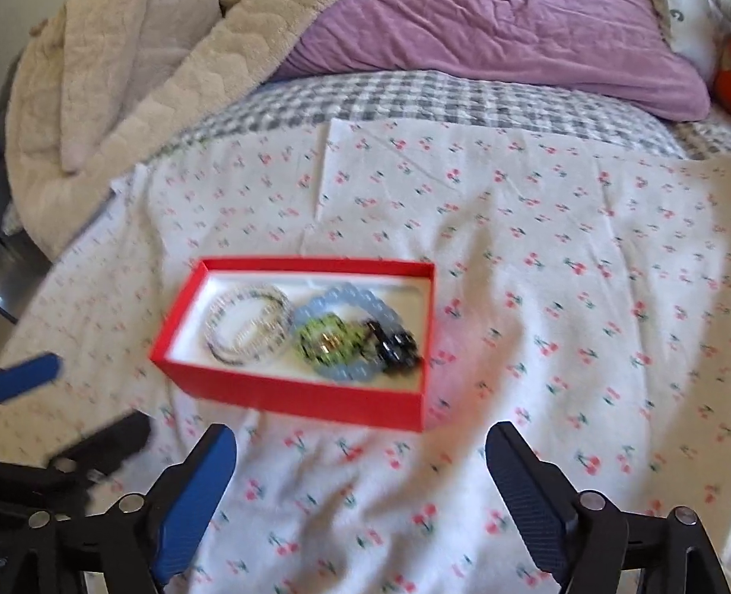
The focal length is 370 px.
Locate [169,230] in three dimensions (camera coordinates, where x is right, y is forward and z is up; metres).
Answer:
(-0.210, 0.350, 0.075)

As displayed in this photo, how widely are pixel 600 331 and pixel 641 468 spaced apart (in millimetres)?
103

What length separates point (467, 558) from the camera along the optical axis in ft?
0.522

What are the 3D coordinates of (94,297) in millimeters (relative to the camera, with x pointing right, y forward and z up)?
(-331, 357, 7)

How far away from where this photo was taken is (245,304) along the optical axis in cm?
25.3

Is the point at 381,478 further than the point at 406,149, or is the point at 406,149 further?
the point at 406,149

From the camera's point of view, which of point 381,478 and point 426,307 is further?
point 426,307

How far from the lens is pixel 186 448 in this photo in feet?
0.735

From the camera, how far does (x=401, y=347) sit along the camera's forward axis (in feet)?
0.663

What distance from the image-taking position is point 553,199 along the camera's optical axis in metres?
0.307

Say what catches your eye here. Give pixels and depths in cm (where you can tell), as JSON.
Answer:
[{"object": "light blue beaded bracelet", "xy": [349, 301]}, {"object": "beige fleece blanket", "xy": [135, 61], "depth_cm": 53.9}, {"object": "cherry-print sheet", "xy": [598, 328], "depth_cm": 22.7}, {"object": "purple pillow", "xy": [509, 2]}]

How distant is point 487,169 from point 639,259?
170 mm

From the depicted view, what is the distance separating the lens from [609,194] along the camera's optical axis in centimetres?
29.3

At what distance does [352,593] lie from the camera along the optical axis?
0.153 meters

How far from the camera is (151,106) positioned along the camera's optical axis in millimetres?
512

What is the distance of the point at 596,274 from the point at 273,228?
290mm

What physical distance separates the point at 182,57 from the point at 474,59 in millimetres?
636

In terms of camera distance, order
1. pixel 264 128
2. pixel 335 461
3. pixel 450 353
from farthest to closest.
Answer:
pixel 264 128
pixel 450 353
pixel 335 461
